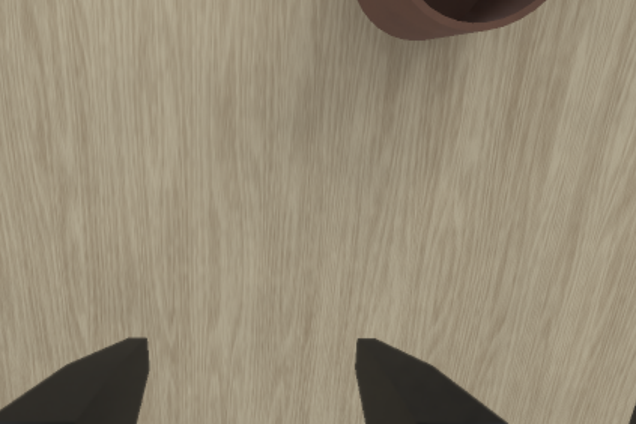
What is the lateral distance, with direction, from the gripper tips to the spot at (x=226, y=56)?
1.6 centimetres to the left
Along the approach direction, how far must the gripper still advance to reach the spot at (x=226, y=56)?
15.6 centimetres
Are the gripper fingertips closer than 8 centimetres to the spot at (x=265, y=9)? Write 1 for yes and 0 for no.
0
